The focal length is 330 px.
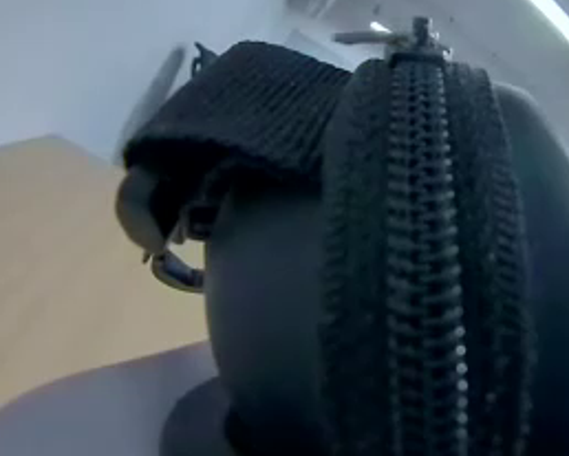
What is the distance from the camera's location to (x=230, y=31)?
2292 millimetres

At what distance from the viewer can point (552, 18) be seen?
5.550 ft

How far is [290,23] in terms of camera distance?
4738 mm

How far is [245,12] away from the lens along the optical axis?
235.9 centimetres

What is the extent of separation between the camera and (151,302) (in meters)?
0.530

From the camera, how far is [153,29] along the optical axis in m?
1.141

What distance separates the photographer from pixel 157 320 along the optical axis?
0.503m
